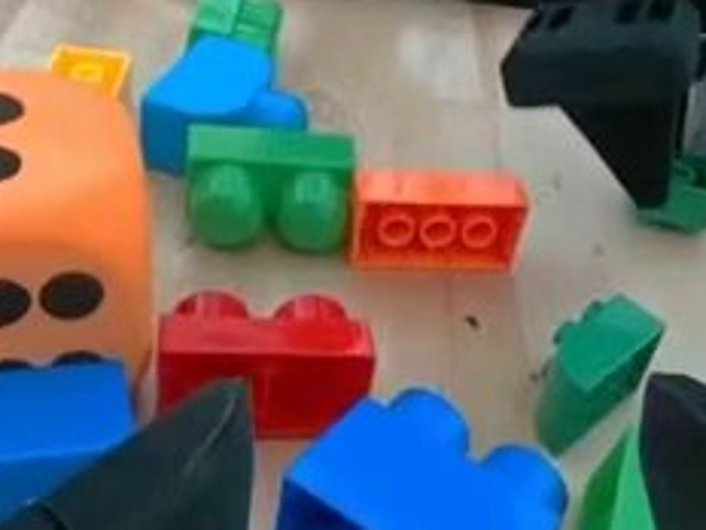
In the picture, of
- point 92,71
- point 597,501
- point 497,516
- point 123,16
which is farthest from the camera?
point 123,16

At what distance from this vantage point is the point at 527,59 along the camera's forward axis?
0.292 meters

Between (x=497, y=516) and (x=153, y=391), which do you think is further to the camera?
(x=153, y=391)

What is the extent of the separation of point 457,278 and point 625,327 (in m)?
0.077

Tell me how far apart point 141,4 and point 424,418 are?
0.321m

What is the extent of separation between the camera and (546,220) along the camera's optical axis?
0.412m

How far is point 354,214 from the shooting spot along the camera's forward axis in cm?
36.4

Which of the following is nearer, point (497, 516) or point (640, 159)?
point (497, 516)

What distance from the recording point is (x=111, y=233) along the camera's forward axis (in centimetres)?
25.5

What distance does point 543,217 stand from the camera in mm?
414

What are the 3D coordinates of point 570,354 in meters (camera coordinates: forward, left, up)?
(0.306, -0.067, -0.028)

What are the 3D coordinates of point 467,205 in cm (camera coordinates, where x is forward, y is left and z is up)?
(36.5, -4.2, 2.2)

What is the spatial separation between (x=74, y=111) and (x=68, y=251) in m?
0.050

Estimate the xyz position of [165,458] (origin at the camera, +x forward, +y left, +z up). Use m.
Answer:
(0.083, 0.016, -0.016)

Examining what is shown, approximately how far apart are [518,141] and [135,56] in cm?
18.6

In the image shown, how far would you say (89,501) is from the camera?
2.93 inches

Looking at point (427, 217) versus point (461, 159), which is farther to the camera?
point (461, 159)

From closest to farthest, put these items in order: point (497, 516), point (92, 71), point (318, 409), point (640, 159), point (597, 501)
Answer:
point (497, 516) < point (597, 501) < point (318, 409) < point (640, 159) < point (92, 71)

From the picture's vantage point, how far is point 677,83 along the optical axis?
0.281 m

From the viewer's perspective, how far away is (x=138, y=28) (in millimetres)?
491

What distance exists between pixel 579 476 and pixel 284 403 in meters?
0.095

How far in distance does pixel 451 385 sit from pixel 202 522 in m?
0.253

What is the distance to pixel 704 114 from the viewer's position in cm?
44.3
